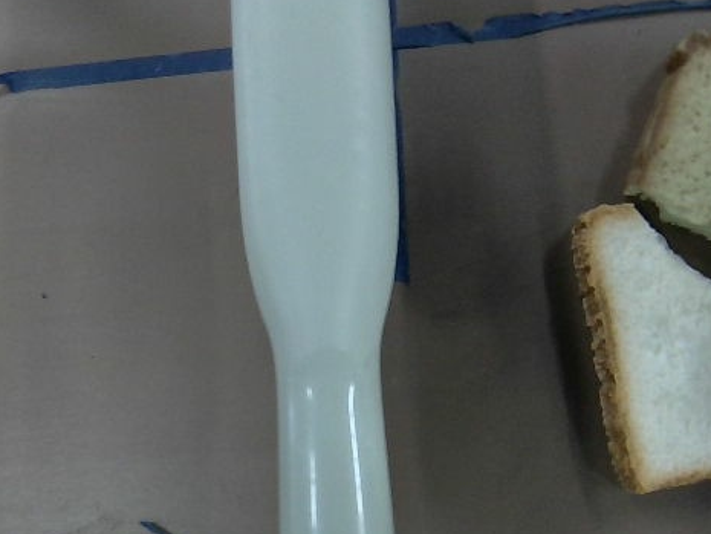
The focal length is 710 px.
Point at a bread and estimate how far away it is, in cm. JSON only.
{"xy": [682, 360], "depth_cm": 26.3}
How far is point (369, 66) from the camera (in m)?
0.148
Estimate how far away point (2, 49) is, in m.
0.326
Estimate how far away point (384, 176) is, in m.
0.149
